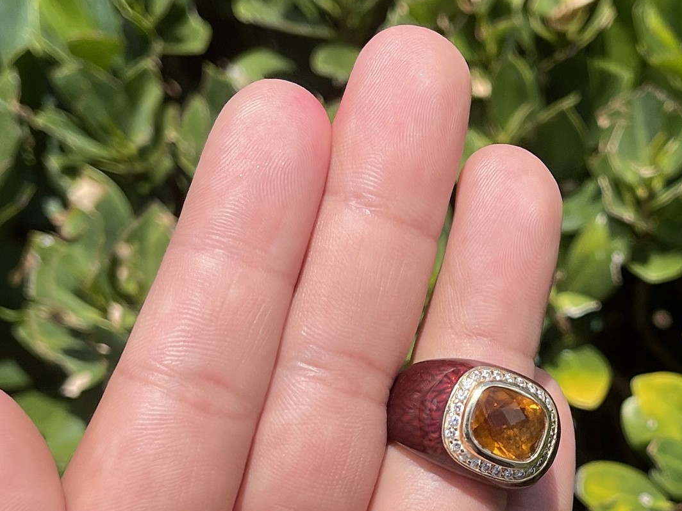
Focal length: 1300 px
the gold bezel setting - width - 1.7 centimetres
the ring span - 2.6 centimetres
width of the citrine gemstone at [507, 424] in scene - 1.1 centimetres
